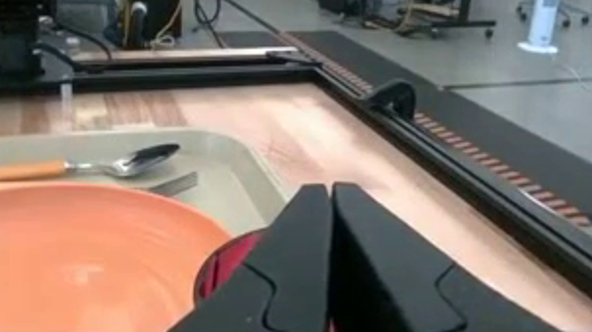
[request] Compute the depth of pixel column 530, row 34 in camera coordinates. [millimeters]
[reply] Its depth is about 4881 millimeters.
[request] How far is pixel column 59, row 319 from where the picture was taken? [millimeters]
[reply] Looks like 358 millimeters.
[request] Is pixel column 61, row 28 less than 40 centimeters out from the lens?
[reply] nope
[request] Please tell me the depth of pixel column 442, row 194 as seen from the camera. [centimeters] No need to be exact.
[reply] Maybe 55 centimeters.
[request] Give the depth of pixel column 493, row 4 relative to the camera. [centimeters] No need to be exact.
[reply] 562 centimeters, roughly.
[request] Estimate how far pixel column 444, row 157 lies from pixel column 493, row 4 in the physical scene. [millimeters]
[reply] Estimated: 5479 millimeters.
